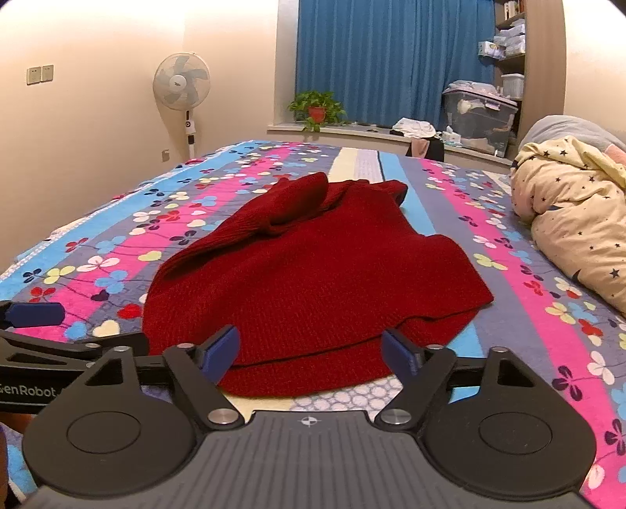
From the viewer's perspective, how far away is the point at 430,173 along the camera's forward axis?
3.985ft

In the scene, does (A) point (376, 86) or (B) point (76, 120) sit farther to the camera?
(A) point (376, 86)

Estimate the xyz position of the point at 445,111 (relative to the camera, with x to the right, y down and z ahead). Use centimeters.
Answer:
(119.3, -133.7, 214.1)

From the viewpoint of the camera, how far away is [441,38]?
185.1cm

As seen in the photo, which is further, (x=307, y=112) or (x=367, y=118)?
(x=367, y=118)

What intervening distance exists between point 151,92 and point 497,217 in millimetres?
2203

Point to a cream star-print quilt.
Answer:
(578, 219)

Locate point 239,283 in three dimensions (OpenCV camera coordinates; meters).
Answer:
(-0.089, 0.026, 0.366)

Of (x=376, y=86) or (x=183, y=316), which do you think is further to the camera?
(x=376, y=86)

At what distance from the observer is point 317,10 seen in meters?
1.958

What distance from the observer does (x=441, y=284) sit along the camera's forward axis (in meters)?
0.408

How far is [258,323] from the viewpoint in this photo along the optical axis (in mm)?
330

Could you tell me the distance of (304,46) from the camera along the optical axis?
7.106 ft

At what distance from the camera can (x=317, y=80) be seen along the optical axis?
232.4cm

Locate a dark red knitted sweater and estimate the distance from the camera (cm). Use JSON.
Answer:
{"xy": [313, 282], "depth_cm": 40.6}

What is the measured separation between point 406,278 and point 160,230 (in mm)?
494

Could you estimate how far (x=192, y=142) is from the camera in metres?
1.973

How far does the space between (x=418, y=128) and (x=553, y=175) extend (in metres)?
1.601

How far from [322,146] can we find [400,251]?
4.012 feet
